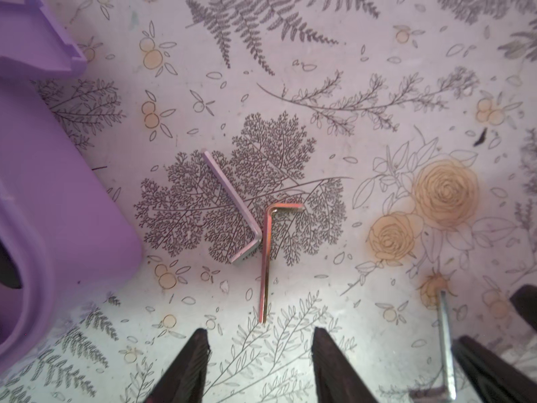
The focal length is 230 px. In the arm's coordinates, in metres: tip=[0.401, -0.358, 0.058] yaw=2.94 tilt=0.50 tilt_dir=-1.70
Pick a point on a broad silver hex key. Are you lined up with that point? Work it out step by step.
Broad silver hex key: at (234, 196)
Spot straight below the gripper: (262, 302)
Gap right in the picture ≈ -0.017 m
Gap up in the picture ≈ 0.061 m
Picture right, in the arm's axes = (cos(yaw), sin(yaw)) = (cos(2.94), sin(2.94)) = (-0.980, 0.200)
Picture up, in the arm's axes = (-sin(yaw), cos(yaw)) = (-0.200, -0.980)
Move = gap right × picture right + gap up × picture up = -0.017 × (-0.980, 0.200) + 0.061 × (-0.200, -0.980) = (0.004, -0.063) m
Target = tip + move = (0.401, -0.358) + (0.004, -0.063) = (0.405, -0.421) m
Length of the move = √(0.004² + (-0.063)²) = 0.063 m
Lined up (within 0.02 m)? 0.063 ≥ 0.02, so no
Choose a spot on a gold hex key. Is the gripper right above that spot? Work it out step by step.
Gold hex key: at (266, 265)
Spot straight below the gripper: (262, 302)
Gap right in the picture ≈ 0.003 m
Gap up in the picture ≈ 0.021 m
Picture right, in the arm's axes = (cos(yaw), sin(yaw)) = (cos(2.94), sin(2.94)) = (-0.980, 0.200)
Picture up, in the arm's axes = (-sin(yaw), cos(yaw)) = (-0.200, -0.980)
Move = gap right × picture right + gap up × picture up = 0.003 × (-0.980, 0.200) + 0.021 × (-0.200, -0.980) = (-0.007, -0.020) m
Target = tip + move = (0.401, -0.358) + (-0.007, -0.020) = (0.394, -0.378) m
Length of the move = √((-0.007)² + (-0.020)²) = 0.021 m
Lined up (within 0.02 m)? 0.021 ≥ 0.02, so no
